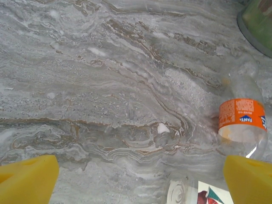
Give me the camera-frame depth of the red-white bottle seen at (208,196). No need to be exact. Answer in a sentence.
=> The range from the camera to the red-white bottle seen at (208,196) is 18cm.
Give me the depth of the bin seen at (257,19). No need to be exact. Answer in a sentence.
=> The range from the camera to the bin seen at (257,19) is 46cm.
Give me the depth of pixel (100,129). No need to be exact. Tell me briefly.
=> The range from the camera to pixel (100,129) is 24cm.
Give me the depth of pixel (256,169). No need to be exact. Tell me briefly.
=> The range from the camera to pixel (256,169) is 7cm.
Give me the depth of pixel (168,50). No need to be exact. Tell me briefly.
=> The range from the camera to pixel (168,50) is 36cm.
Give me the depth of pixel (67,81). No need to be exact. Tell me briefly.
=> The range from the camera to pixel (67,81) is 26cm.
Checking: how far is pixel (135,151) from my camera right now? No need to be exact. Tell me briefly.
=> In this image, the depth of pixel (135,151) is roughly 25cm.
